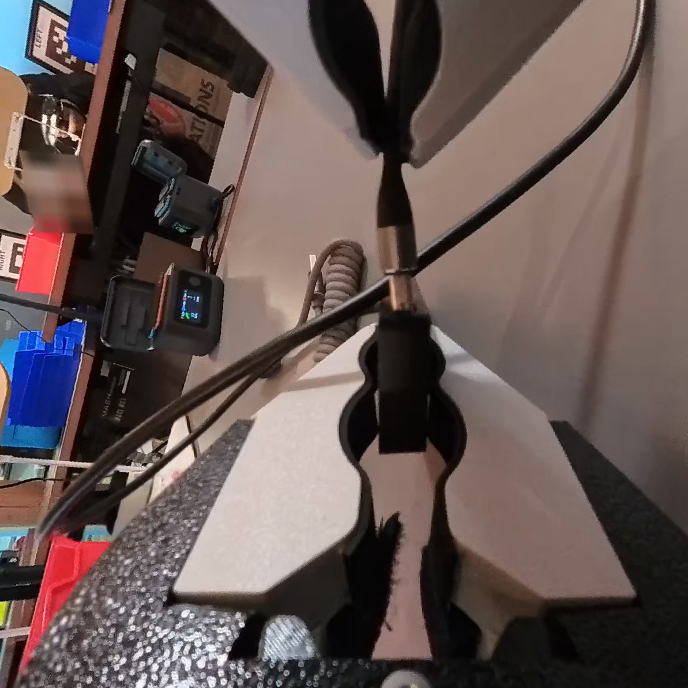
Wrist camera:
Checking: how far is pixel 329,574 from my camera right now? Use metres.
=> 0.067 m.
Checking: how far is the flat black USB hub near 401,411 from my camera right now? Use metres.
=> 0.100 m.
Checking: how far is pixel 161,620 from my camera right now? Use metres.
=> 0.062 m.
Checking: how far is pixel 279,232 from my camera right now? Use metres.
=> 0.378 m.
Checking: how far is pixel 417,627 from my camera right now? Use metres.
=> 0.157 m.
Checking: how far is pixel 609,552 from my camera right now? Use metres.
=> 0.063 m.
